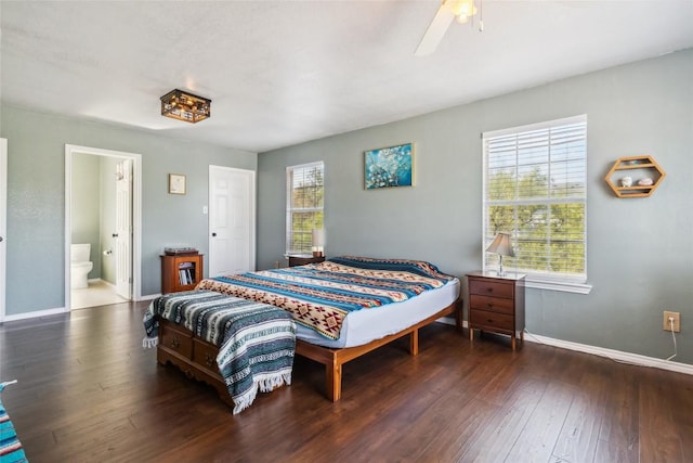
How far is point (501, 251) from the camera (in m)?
3.129
